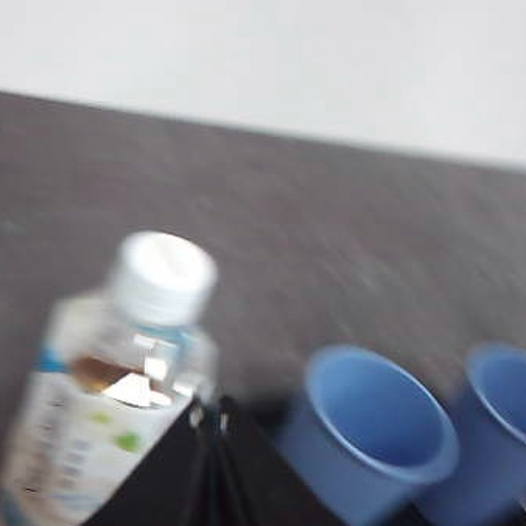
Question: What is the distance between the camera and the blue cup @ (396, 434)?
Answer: The blue cup @ (396, 434) sits about 15.9 in away.

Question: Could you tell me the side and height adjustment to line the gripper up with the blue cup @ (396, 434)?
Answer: Shift 4.1 in right and 6.7 in down.

